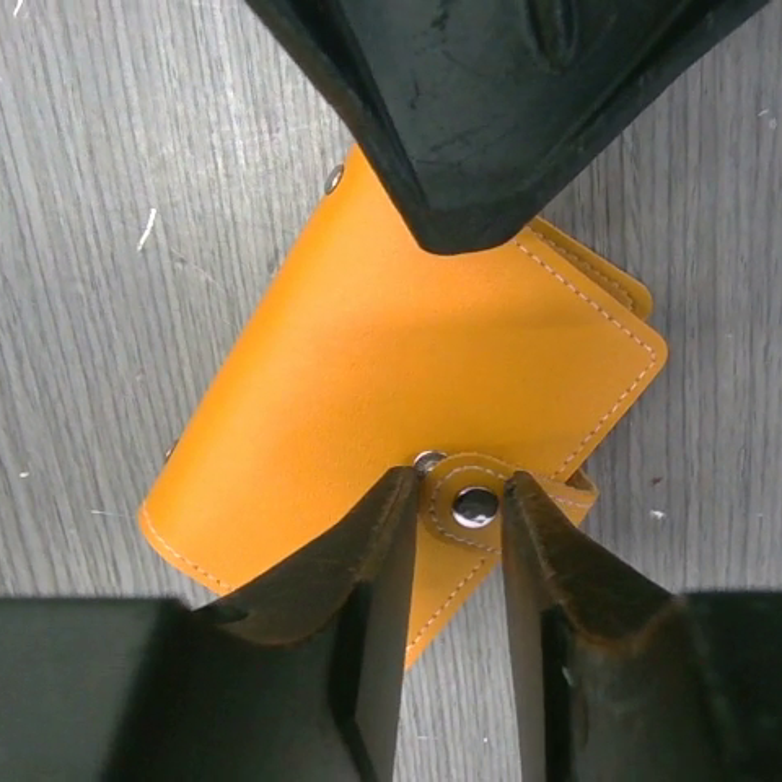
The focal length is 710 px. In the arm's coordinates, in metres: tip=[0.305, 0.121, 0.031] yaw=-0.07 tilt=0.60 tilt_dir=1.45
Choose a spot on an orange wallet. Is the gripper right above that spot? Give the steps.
Orange wallet: at (479, 357)
Where the gripper would land: (454, 485)
Gap right in the image ≈ 0.005 m
Gap up in the image ≈ 0.027 m
Image right, in the arm's axes = (cos(yaw), sin(yaw)) = (cos(-0.07), sin(-0.07)) = (0.998, -0.070)
Image up, in the arm's axes = (-sin(yaw), cos(yaw)) = (0.070, 0.998)
Move = gap right * image right + gap up * image up = 0.005 * (0.998, -0.070) + 0.027 * (0.070, 0.998) = (0.007, 0.027) m
Goal = tip + move = (0.305, 0.121) + (0.007, 0.027) = (0.312, 0.148) m
Distance to move = sqrt(0.007^2 + 0.027^2) = 0.028 m
Lined up (within 0.02 m)? 0.028 >= 0.02, so no
